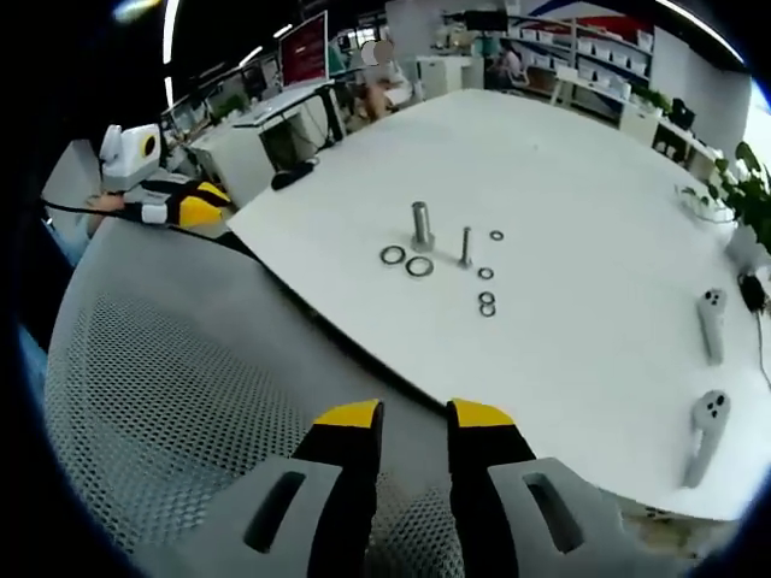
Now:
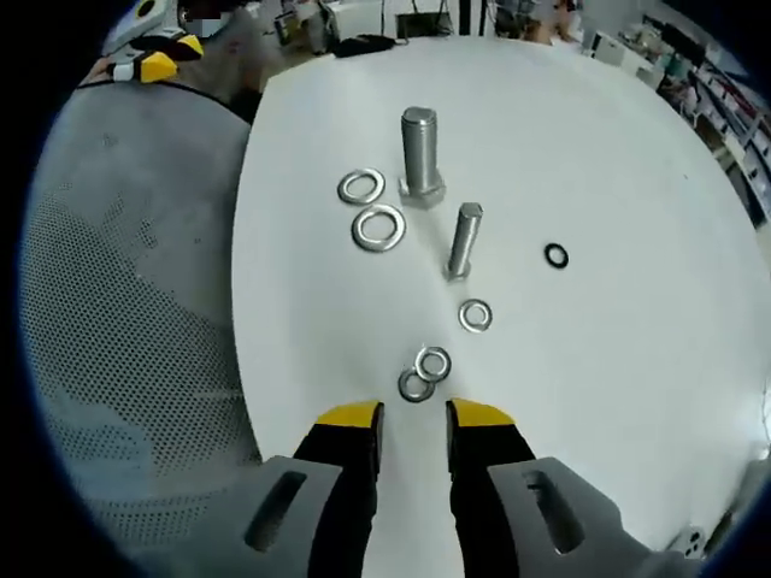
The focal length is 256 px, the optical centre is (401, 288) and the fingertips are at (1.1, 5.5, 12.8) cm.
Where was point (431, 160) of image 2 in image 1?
[427, 225]
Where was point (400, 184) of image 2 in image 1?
[410, 244]
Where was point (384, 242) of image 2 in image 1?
[428, 270]
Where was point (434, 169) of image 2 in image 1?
[428, 228]
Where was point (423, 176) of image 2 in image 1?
[424, 234]
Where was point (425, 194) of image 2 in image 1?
[428, 243]
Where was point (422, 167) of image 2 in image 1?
[424, 230]
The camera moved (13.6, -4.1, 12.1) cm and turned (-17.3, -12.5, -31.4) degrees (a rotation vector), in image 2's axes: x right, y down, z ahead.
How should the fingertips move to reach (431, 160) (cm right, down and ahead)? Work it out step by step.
Match in image 1: (427, 225)
Lens distortion: small
With the camera's turn undone = (427, 225) rotated by (17.3, 12.5, 31.4) degrees = (549, 176)
Disparity in x = 549 − 431 = 118 px
Pixels from centre = 549 − 401 = 148 px
Depth = (focal length × move right − pixels from centre × move ahead) ÷ disparity = (256 × 13.6 − 148 × 12.1) ÷ 118 = (3481.6 − 1790.8) ÷ 118 = 1690.8 ÷ 118 = 14.3 cm
Right of the camera ≈ 1.9 cm
Down from the camera ≈ -7.9 cm
Offset = (right, down, depth) − fingertips = (1.9, -7.9, 14.3) − (1.1, 5.5, 12.8) = (0.8, -13.4, 1.5) cm
Would the fingertips close on that exact spot? no
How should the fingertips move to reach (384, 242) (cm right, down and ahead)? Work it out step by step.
Match in image 1: (428, 270)
Lens distortion: small
With the camera's turn undone = (428, 270) rotated by (17.3, 12.5, 31.4) degrees = (516, 224)
Disparity in x = 516 − 384 = 132 px
Pixels from centre = 516 − 401 = 115 px
Depth = (focal length × move right − pixels from centre × move ahead) ÷ disparity = (256 × 13.6 − 115 × 12.1) ÷ 132 = (3481.6 − 1391.5) ÷ 132 = 2090.1 ÷ 132 = 15.8 cm
Right of the camera = (x − centre x) × depth ÷ focal length = (384 − 401) × 15.8 ÷ 256 = -1.0 cm
Down from the camera = (y − centre y) × depth ÷ focal length = (242 − 288) × 15.8 ÷ 256 = -2.8 cm
Offset = (right, down, depth) − fingertips = (-1.0, -2.8, 15.8) − (1.1, 5.5, 12.8) = (-2.1, -8.3, 3.0) cm
Would the fingertips close on that exact spot? no
